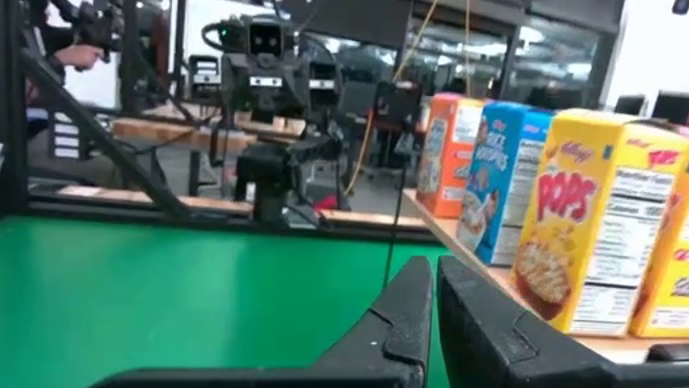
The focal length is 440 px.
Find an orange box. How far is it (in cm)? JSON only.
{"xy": [453, 110], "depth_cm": 43.4}
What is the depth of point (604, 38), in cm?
413.5
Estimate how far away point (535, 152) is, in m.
0.309
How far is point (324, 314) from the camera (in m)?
0.504
